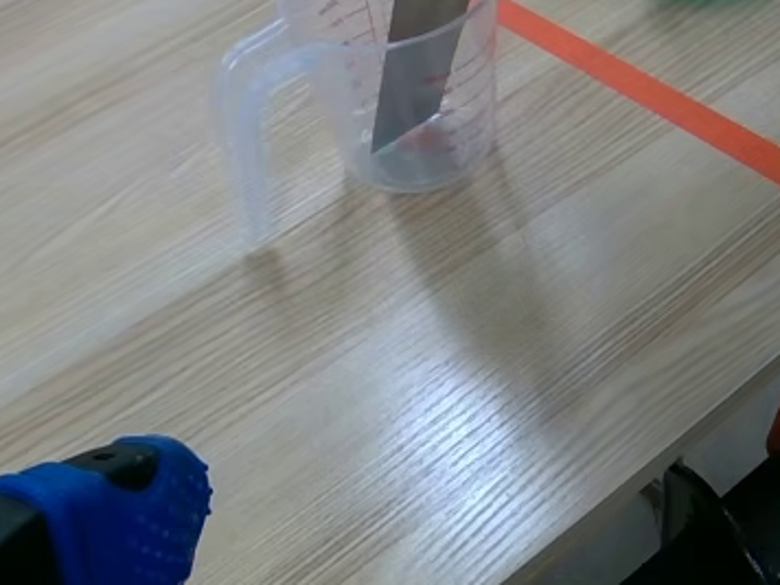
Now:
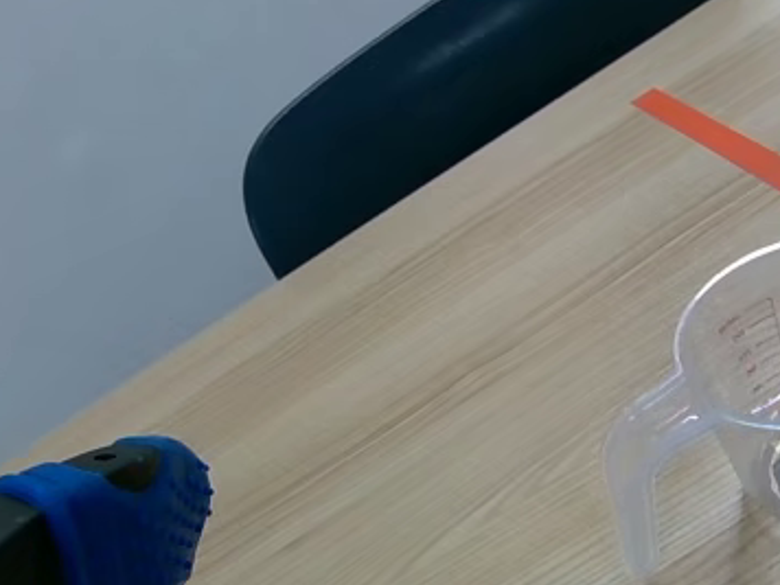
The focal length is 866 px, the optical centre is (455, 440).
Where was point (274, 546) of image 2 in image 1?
out of view
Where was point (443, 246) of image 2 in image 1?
out of view
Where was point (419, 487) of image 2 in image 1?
[34, 195]
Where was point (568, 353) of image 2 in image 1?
[187, 80]
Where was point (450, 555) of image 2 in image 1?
[69, 248]
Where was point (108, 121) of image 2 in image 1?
out of view
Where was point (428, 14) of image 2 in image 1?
out of view
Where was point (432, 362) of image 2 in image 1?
[45, 91]
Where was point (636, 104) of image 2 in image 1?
out of view
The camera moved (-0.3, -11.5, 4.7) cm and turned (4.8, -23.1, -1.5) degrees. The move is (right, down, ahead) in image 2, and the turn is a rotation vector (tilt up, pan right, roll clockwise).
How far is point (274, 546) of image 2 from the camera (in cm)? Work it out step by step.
Same point in image 1: out of view, so can't triangulate
Depth ≈ 47.1 cm
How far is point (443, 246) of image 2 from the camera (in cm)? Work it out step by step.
Same point in image 1: out of view, so can't triangulate
Depth ≈ 58.8 cm
